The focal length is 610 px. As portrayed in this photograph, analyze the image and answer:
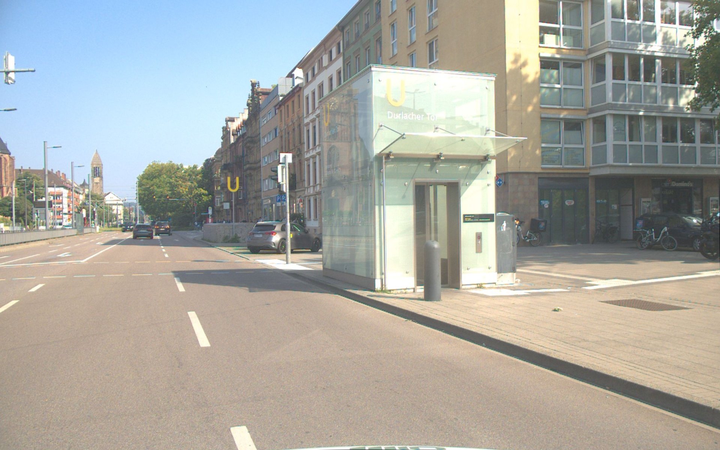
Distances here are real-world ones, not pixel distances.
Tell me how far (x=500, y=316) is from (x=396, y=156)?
395 centimetres

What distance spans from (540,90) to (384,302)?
804 inches

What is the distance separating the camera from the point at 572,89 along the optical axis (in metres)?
29.0

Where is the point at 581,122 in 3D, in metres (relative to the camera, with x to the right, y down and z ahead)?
(10.39, -4.53, 29.23)

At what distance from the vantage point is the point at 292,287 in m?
14.5

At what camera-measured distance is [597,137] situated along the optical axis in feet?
95.3

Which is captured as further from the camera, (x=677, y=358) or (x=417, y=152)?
(x=417, y=152)

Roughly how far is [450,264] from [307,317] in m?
4.02

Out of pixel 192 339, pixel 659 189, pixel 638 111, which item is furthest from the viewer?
pixel 659 189

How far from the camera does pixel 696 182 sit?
31.7 m

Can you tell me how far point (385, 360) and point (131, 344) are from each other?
342 cm

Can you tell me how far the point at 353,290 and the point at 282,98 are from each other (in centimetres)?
6680

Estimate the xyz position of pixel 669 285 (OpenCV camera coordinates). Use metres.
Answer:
(6.40, 1.30, 12.78)

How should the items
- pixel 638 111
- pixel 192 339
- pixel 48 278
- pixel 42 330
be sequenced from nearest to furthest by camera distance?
pixel 192 339
pixel 42 330
pixel 48 278
pixel 638 111

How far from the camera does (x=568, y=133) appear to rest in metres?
29.2

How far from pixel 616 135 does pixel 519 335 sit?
23.3 meters

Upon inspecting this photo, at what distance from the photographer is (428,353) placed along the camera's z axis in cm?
724

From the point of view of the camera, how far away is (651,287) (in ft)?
41.6

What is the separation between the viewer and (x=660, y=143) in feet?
95.1

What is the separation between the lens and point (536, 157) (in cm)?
2819

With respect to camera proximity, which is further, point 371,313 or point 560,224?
point 560,224

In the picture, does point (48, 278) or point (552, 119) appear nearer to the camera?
point (48, 278)

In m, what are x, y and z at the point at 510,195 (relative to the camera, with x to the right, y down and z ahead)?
(6.66, -1.15, 27.83)
